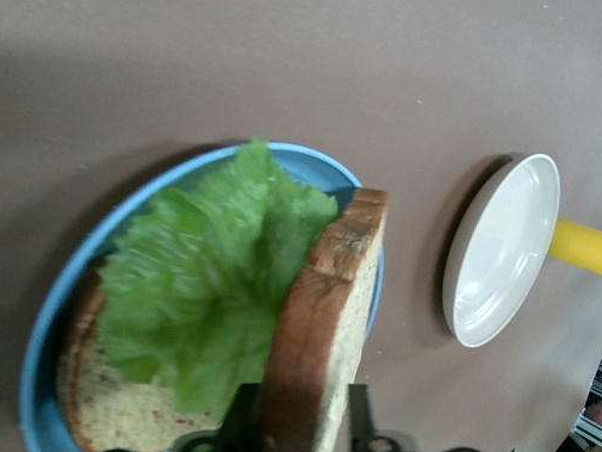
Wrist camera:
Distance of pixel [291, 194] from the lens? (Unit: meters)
Approximately 0.177 meters.
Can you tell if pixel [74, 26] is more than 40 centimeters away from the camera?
Nope
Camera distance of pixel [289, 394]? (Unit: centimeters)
That's 12.3 centimeters.
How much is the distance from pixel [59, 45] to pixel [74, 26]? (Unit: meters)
The distance is about 0.009 meters.
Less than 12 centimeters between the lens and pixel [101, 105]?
Nope
